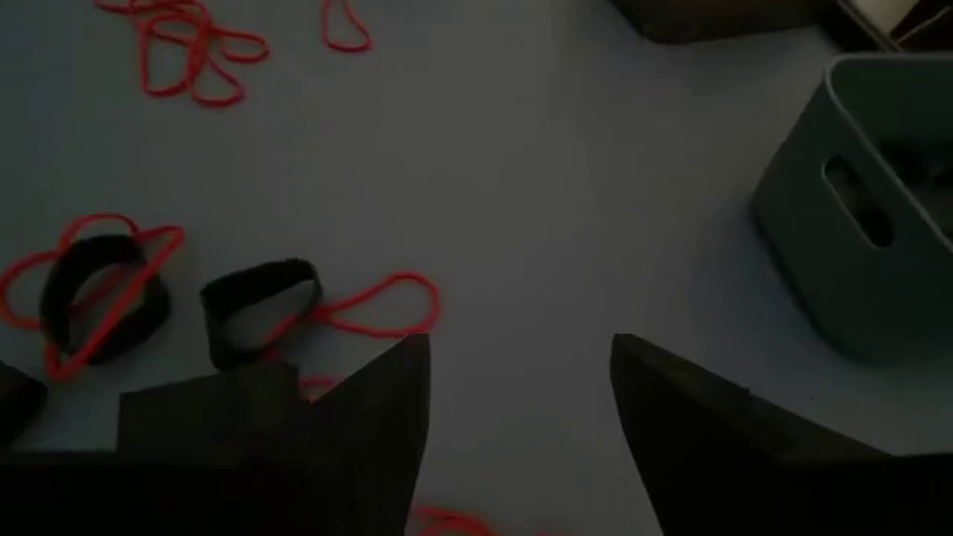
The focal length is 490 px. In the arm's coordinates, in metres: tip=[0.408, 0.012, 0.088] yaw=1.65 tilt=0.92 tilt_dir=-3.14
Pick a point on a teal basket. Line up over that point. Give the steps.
Teal basket: at (855, 188)
Going straight down, the gripper lands at: (481, 445)
Offset right in the picture ≈ 0.160 m
Offset up in the picture ≈ 0.102 m
Picture right, in the arm's axes = (cos(yaw), sin(yaw)) = (cos(1.65), sin(1.65)) = (-0.079, 0.997)
Picture up, in the arm's axes = (-sin(yaw), cos(yaw)) = (-0.997, -0.079)
Move = offset right × picture right + offset up × picture up = 0.160 × (-0.079, 0.997) + 0.102 × (-0.997, -0.079) = (-0.114, 0.151) m
Target = tip + move = (0.408, 0.012) + (-0.114, 0.151) = (0.294, 0.163) m
Distance to move = √((-0.114)² + 0.151²) = 0.189 m
Lined up before the move (within 0.02 m)? 0.189 ≥ 0.02, so no
